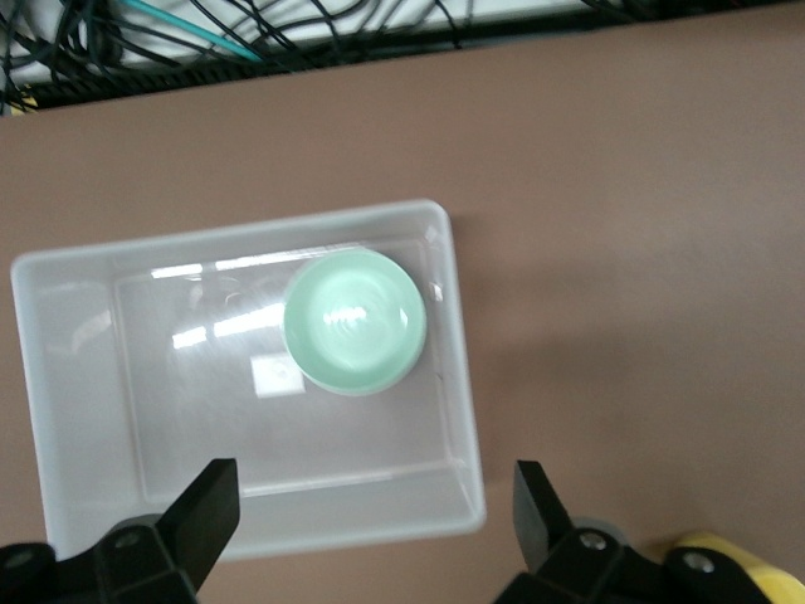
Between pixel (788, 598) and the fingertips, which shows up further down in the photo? Pixel (788, 598).
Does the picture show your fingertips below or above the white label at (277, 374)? Below.
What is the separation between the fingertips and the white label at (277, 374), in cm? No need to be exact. About 30 centimeters.
